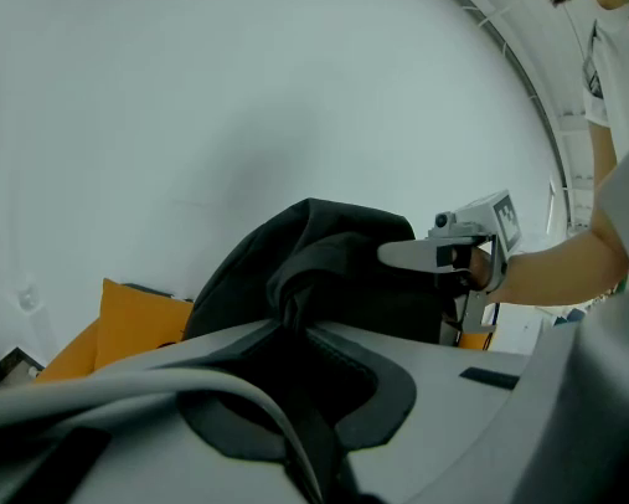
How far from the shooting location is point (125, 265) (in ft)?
1.263

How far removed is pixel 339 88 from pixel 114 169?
703 mm

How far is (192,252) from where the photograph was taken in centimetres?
44.7

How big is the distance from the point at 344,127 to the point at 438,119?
0.478 m

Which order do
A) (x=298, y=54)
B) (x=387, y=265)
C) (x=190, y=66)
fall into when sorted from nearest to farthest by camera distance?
(x=387, y=265) → (x=190, y=66) → (x=298, y=54)

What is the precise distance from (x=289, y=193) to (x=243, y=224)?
15.3 cm

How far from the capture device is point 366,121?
0.509 m

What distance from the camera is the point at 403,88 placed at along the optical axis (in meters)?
0.521

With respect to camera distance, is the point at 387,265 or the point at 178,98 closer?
the point at 387,265

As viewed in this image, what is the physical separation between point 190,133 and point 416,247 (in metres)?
0.541

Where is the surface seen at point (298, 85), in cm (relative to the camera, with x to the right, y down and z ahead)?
(-3.0, -47.4, 41.2)

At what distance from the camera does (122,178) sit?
0.317m

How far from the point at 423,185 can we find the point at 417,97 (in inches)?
13.76

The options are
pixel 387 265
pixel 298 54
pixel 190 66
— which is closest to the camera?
pixel 387 265

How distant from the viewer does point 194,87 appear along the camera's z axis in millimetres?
318

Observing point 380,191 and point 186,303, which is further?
point 380,191

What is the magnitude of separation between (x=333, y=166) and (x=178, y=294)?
59.8 cm

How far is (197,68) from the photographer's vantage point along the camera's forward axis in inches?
11.86

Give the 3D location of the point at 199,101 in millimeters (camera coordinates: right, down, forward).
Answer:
(-292, -393, 336)

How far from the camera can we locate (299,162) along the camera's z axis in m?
0.478

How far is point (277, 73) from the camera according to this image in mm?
382

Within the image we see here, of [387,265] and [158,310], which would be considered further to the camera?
[158,310]

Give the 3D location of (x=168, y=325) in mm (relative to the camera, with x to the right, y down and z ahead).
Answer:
(-309, 172, 324)
